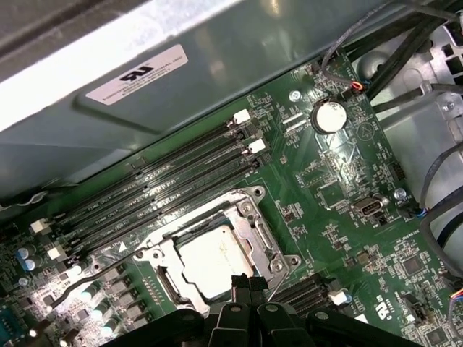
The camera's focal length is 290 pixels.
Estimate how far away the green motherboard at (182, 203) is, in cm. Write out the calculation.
Real span ≈ 25.9 cm
Endpoints: (44, 204), (414, 203)
Span in the image = √((414 - 44)² + (204 - 203)²) = 370 px
Distance = focal length × real span / span in the image = 290 × 25.9 / 370 = 20.3 cm
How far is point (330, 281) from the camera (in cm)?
18.9
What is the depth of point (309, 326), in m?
0.101
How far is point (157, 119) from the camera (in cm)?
14.6
